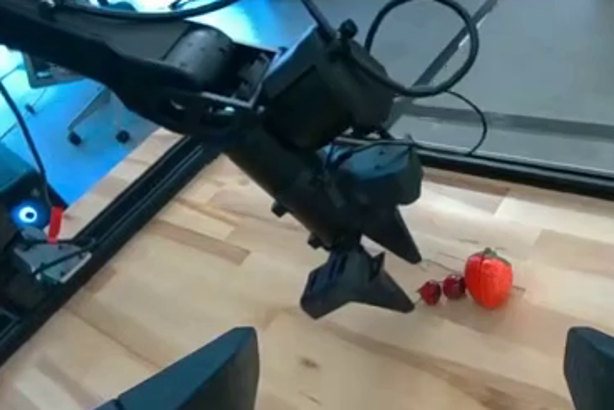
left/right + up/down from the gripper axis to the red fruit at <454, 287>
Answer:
right 6.2 centimeters / down 14.9 centimeters
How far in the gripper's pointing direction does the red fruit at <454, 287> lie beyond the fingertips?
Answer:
around 36.7 centimeters
